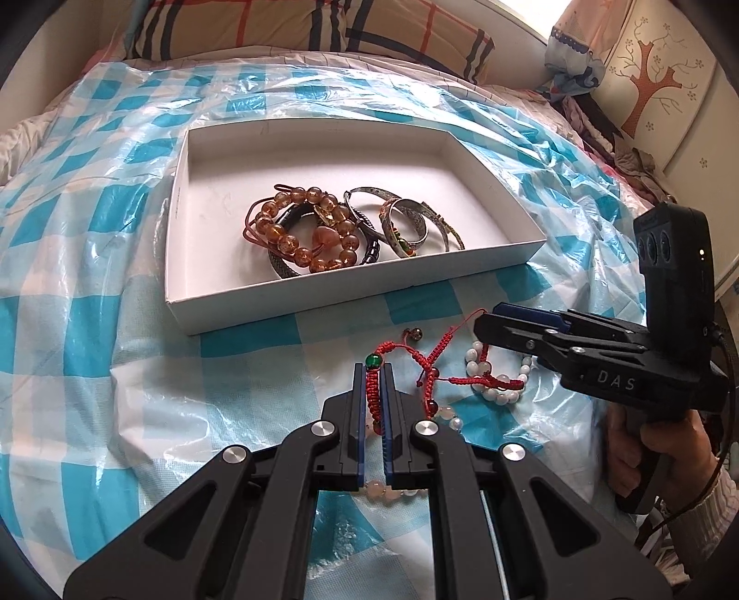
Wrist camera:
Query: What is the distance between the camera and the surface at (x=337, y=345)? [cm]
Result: Depth: 15.5 centimeters.
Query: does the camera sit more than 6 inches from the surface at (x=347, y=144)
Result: yes
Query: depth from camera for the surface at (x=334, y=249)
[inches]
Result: It's 7.1 inches away.
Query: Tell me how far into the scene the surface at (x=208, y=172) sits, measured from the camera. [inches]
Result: It's 8.0 inches away.
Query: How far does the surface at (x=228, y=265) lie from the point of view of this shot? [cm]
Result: It's about 16.4 centimeters away.
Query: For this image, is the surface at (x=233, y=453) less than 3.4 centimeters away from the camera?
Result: no
